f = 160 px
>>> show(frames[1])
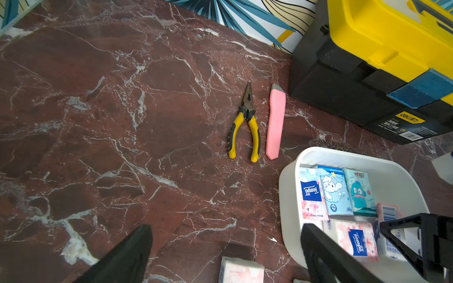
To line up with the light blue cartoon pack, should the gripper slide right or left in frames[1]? right
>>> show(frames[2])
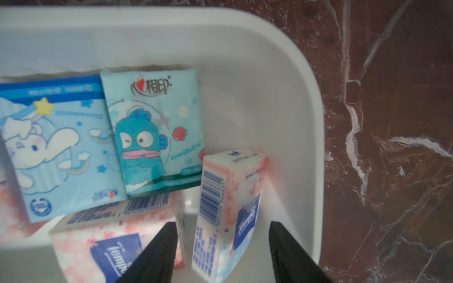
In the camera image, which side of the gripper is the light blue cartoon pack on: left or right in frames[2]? left
